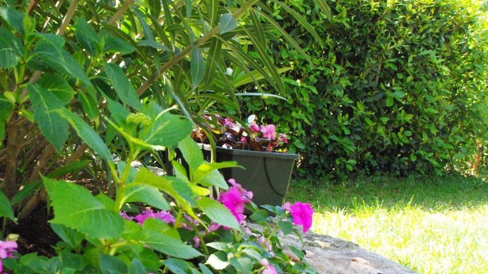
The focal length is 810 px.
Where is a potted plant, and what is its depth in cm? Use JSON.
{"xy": [251, 156], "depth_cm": 247.1}
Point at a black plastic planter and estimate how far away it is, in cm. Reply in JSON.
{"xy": [257, 171], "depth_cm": 250.7}
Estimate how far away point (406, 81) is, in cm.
374.9
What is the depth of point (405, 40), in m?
3.722
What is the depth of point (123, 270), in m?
1.371
